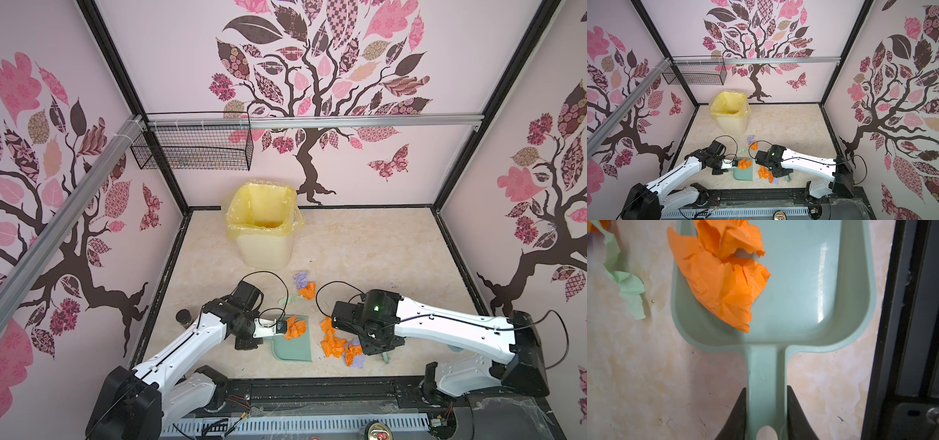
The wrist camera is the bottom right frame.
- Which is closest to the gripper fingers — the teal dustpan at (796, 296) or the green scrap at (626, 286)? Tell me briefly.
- My pick is the teal dustpan.
